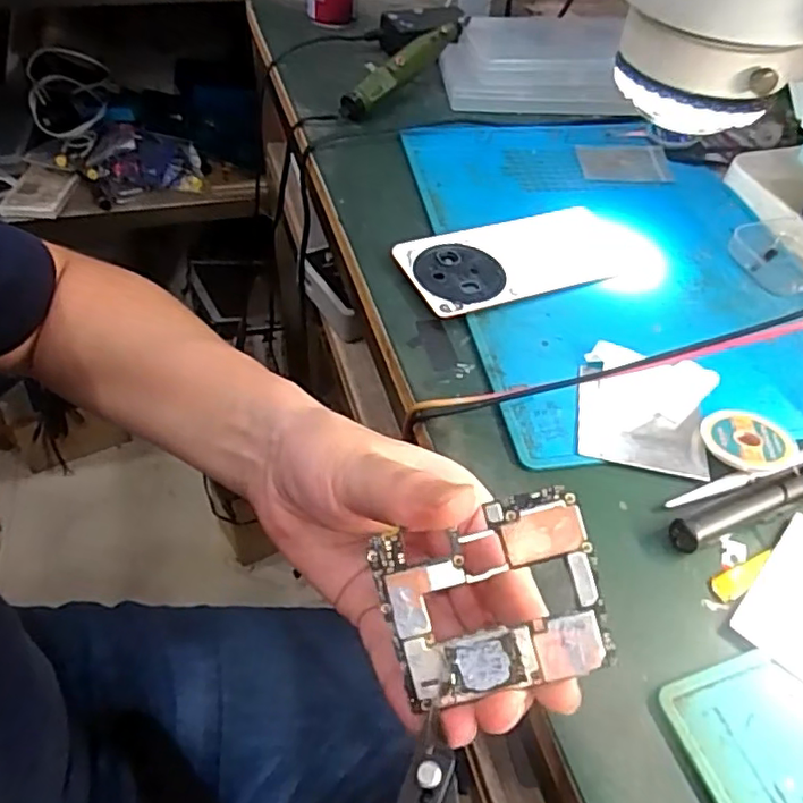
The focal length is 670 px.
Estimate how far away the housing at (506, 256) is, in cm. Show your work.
Edges: (411, 283), (617, 241)
Physical span ~ 14.1 cm
Span in the image = sqrt((617 - 411)**2 + (283 - 241)**2) = 210 px
Distance = focal length * physical span / span in the image = 670 * 14.1 / 210 = 45.0 cm
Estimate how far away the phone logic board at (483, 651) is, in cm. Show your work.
Edges: (381, 611), (594, 558)
Physical span ~ 6.8 cm
Span in the image = sqrt((594 - 381)**2 + (611 - 558)**2) = 219 px
Distance = focal length * physical span / span in the image = 670 * 6.8 / 219 = 20.8 cm
